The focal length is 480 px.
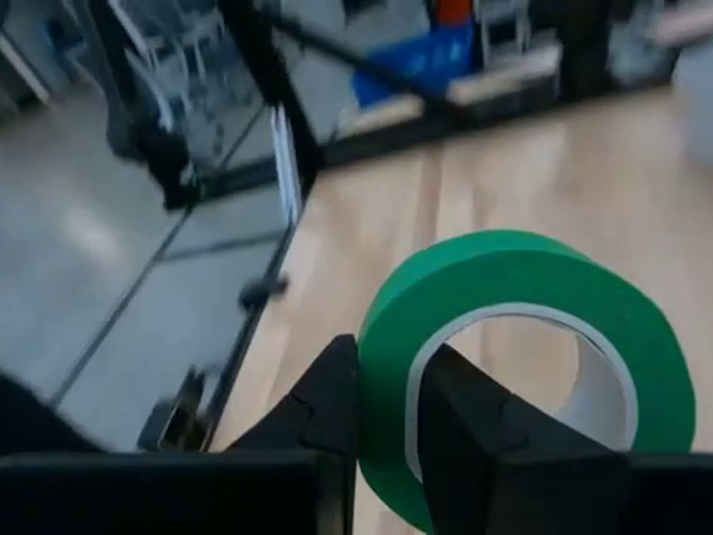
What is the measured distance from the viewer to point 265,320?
1.626ft

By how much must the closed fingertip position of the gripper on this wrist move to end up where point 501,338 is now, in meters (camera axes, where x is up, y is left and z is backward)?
(-0.035, -0.106, -0.265)

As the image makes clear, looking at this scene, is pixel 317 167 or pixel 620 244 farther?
pixel 317 167

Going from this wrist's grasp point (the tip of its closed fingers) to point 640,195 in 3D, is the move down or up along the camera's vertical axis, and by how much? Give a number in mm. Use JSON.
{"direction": "up", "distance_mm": 82}

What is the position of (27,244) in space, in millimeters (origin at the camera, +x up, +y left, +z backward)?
(181, 2583, -3624)

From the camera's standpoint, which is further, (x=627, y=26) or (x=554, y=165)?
(x=627, y=26)

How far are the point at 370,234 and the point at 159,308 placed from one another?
2.003m

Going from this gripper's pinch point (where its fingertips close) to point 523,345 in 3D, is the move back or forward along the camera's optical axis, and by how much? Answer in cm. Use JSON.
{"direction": "forward", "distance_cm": 25.2}

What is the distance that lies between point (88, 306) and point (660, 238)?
277.2 centimetres

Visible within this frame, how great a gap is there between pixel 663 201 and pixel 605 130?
0.136 metres

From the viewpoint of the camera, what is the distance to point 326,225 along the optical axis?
0.589 meters

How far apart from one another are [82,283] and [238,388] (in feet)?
9.282

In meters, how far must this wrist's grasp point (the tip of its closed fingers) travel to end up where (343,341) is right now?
0.013

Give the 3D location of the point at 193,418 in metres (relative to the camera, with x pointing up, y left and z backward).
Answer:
(-0.125, 0.135, -0.391)

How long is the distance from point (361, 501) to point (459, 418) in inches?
11.14

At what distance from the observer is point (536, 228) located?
449 mm

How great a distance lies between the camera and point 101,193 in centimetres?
382.3

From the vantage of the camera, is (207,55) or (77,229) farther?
(207,55)

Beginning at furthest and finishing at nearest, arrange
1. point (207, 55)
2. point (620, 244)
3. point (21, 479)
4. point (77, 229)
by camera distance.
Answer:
point (207, 55) → point (77, 229) → point (620, 244) → point (21, 479)

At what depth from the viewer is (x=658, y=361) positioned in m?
0.085

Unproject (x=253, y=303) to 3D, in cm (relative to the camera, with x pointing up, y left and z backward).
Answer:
(-4.0, 11.5, -52.8)

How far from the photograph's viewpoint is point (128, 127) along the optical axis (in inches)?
26.52

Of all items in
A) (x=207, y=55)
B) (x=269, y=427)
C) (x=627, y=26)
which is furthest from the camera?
(x=207, y=55)

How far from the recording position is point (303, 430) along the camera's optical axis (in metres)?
0.063

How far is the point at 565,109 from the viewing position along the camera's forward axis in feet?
1.893

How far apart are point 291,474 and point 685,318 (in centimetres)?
37.4

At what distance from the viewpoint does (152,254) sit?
8.912 ft
